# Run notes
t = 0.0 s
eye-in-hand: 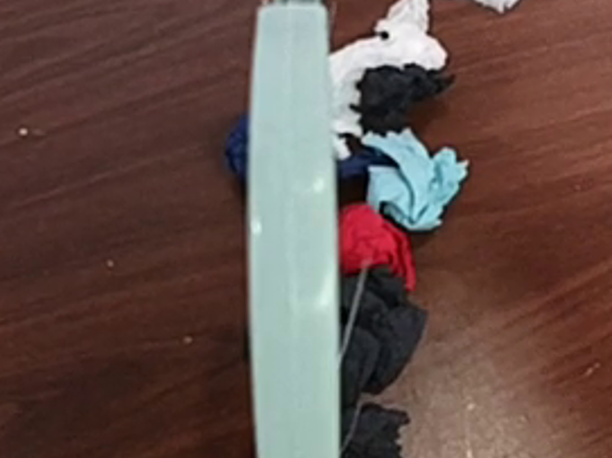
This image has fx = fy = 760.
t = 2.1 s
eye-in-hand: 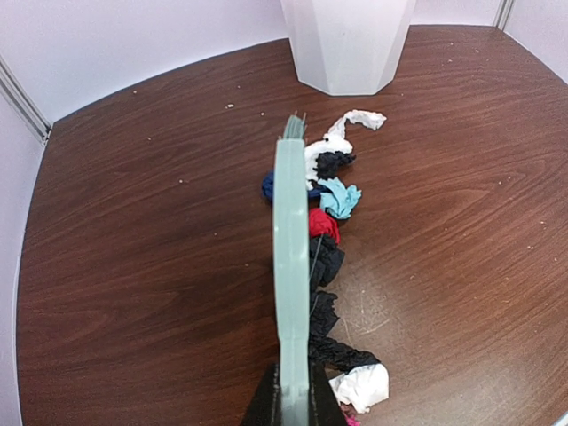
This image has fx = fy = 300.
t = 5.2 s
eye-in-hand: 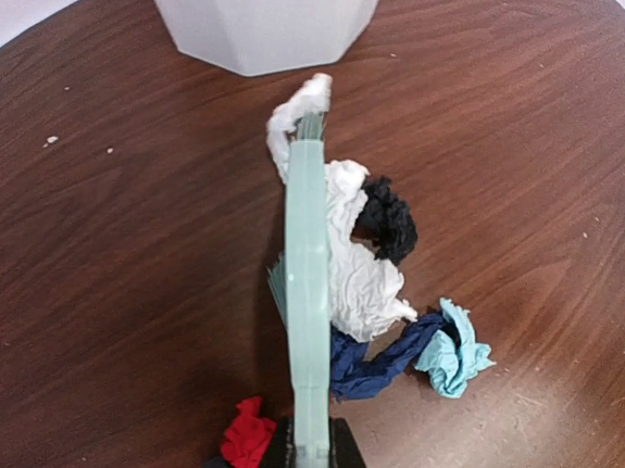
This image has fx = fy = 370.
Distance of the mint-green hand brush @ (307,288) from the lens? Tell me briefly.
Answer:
Estimated at 8.2cm.
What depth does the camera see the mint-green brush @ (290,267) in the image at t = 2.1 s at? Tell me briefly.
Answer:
8.2cm or so.
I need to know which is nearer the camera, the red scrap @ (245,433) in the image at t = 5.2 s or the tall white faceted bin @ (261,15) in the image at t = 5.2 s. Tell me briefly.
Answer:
The red scrap.
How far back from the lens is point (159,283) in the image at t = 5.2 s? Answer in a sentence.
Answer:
It's 18.3cm away.
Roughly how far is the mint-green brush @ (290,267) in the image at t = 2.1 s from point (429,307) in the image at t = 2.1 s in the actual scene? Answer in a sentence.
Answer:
It's about 22.1cm.
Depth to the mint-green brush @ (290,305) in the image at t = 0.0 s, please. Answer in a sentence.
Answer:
The mint-green brush @ (290,305) in the image at t = 0.0 s sits about 8.2cm away.
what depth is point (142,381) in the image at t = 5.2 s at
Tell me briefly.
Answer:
16.5cm.
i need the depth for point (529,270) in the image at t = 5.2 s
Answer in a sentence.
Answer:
The camera is 20.0cm from point (529,270) in the image at t = 5.2 s.
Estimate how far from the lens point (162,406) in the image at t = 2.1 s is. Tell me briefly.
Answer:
Looks like 21.9cm.
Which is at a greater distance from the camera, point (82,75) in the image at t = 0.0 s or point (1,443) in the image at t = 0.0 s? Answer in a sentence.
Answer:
Point (82,75) in the image at t = 0.0 s is the more distant one.
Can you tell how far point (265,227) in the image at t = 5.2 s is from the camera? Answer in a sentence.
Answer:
It's roughly 19.7cm from the lens.
